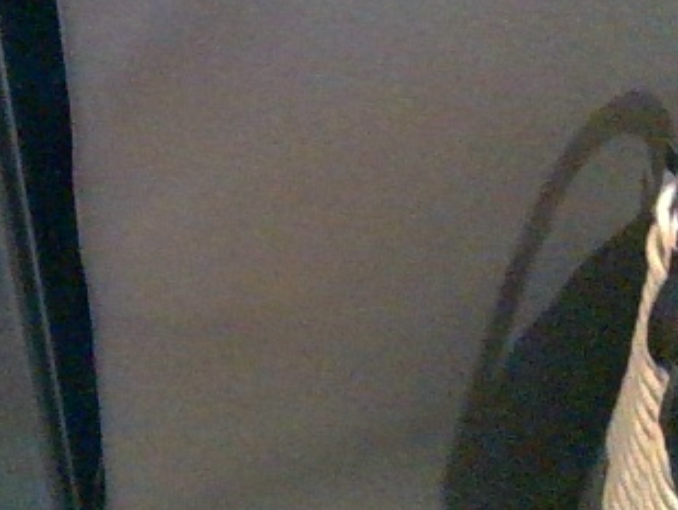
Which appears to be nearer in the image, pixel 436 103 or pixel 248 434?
pixel 436 103

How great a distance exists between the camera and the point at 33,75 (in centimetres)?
36.6

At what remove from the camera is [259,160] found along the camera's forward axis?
0.39 metres

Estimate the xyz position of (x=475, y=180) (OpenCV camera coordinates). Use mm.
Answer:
(60, -34, 402)

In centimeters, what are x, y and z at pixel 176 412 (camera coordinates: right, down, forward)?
(-9.0, 8.6, 47.7)

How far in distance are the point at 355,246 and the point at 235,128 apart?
0.08 metres

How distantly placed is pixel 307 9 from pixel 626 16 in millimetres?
128

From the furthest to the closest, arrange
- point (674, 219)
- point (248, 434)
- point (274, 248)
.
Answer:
point (248, 434)
point (274, 248)
point (674, 219)

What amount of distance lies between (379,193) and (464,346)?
10.4cm

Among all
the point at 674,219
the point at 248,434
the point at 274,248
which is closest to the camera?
the point at 674,219

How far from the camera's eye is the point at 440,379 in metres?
0.47

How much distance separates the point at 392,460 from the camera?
50.8 centimetres

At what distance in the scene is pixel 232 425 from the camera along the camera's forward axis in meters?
0.48

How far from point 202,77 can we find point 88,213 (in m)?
0.09

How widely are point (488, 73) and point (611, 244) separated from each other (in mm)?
111

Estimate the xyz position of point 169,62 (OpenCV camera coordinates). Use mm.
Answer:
(-71, -81, 355)

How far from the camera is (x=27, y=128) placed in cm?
37.2

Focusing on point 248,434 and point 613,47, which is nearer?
point 613,47

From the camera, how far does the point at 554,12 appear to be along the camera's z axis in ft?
1.18

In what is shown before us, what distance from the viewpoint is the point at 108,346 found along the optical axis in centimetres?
44.8

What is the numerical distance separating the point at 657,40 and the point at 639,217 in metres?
0.09

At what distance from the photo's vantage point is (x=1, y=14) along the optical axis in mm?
334

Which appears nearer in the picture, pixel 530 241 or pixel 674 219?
pixel 674 219
